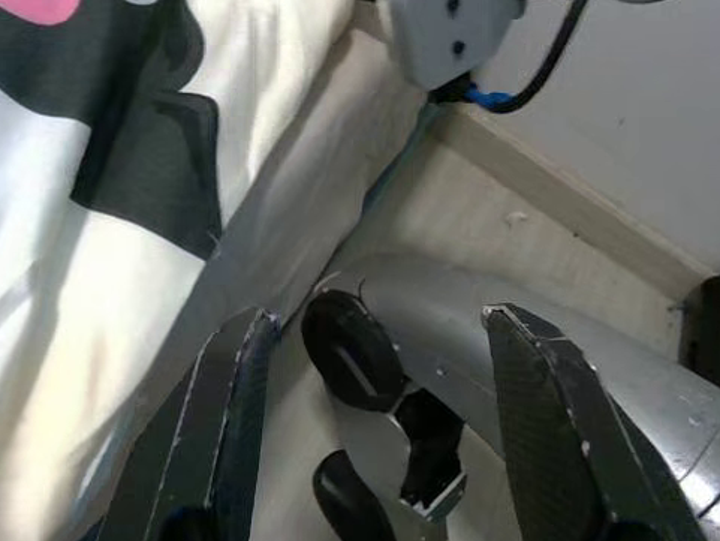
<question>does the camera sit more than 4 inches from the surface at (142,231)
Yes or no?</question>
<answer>Yes.</answer>
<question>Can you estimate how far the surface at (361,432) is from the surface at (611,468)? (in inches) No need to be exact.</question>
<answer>15</answer>
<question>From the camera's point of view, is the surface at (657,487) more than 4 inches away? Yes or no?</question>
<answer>No.</answer>
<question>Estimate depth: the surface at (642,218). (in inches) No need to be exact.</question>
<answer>38</answer>
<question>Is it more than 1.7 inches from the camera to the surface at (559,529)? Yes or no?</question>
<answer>Yes.</answer>
